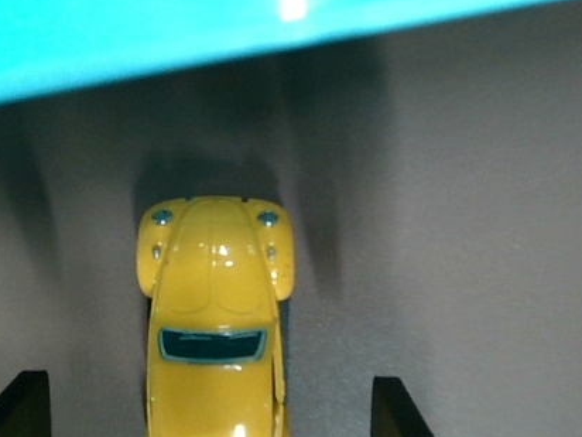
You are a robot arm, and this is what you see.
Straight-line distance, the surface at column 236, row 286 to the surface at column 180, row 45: 75mm.
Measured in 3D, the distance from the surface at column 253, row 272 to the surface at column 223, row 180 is 34mm.
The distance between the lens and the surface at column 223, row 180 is 174mm.
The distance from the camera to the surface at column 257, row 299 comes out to 157mm.
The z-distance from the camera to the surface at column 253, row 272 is 157mm.
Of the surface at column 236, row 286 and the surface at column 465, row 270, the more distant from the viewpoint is the surface at column 465, row 270.
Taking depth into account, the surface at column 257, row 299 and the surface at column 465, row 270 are 73mm apart.
